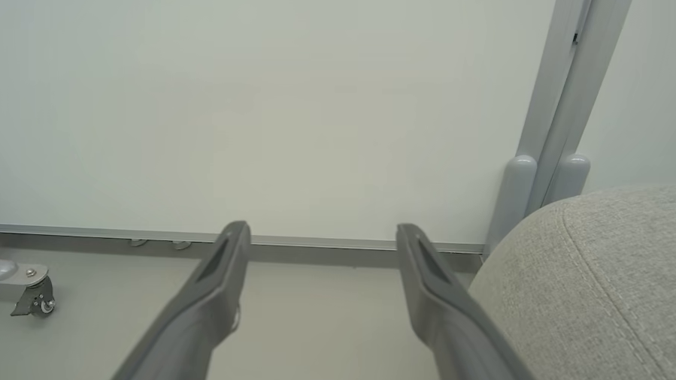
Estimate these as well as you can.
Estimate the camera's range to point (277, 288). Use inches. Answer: 24.2
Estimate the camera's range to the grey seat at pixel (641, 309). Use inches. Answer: 7.0
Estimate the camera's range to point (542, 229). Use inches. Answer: 10.2
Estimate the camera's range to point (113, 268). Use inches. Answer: 25.9
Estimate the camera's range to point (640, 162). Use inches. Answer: 20.3
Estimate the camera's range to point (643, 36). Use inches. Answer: 17.2
